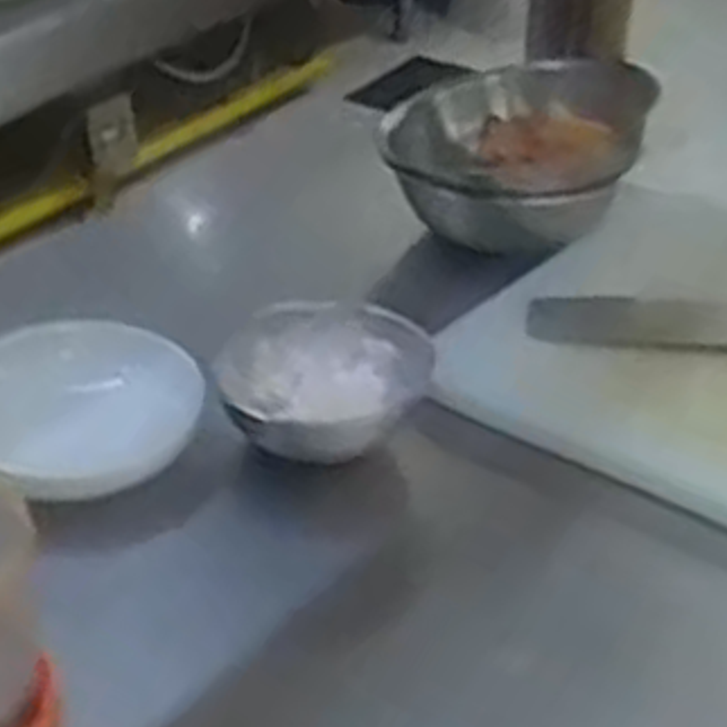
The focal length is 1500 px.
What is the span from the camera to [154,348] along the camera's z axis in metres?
1.206

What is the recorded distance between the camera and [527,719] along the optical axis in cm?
96.2

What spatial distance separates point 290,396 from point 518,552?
0.799ft

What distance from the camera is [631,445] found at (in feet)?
3.712

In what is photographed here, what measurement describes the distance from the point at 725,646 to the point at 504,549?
0.515 feet

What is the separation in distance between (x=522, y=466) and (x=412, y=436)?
0.085 m

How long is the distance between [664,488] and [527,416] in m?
0.120

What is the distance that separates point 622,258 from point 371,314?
27.2 centimetres

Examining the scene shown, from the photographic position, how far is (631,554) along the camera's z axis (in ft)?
3.437

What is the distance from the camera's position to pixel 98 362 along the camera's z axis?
1.208m

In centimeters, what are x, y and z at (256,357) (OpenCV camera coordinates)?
(-8.6, -0.4, 120.6)

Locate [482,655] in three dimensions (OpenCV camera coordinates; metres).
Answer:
(0.077, 0.192, 0.993)

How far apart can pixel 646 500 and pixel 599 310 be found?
0.217 m

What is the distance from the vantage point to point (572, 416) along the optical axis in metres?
1.158

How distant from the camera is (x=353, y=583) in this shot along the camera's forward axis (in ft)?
3.272

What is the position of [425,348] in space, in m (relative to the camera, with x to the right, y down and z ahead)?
(0.047, -0.011, 1.174)

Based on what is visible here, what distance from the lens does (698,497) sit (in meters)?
1.101

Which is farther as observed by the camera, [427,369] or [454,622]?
[427,369]

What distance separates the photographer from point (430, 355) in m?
1.172

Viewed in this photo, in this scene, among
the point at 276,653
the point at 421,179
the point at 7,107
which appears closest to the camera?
the point at 7,107

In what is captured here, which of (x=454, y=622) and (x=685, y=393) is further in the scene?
(x=685, y=393)

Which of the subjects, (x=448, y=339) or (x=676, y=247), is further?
(x=676, y=247)

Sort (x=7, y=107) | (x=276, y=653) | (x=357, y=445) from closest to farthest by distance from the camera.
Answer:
(x=7, y=107) → (x=276, y=653) → (x=357, y=445)
